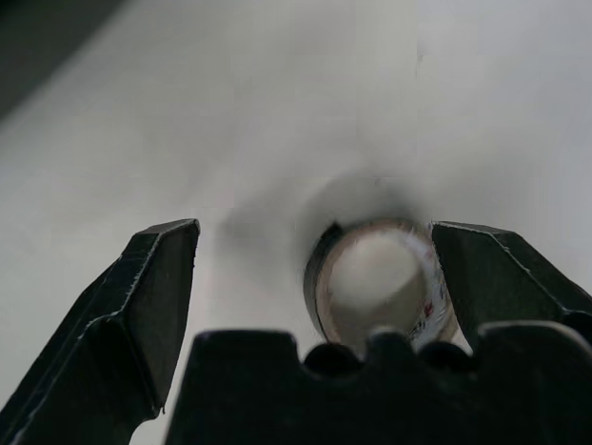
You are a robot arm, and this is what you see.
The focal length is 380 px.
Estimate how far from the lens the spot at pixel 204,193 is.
about 11.2 cm

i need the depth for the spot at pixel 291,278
about 11.5 cm

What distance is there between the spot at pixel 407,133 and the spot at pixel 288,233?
about 5.1 cm

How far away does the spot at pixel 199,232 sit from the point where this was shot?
about 11.0 cm

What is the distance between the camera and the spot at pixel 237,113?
about 11.4 cm

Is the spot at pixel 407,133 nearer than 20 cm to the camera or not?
yes

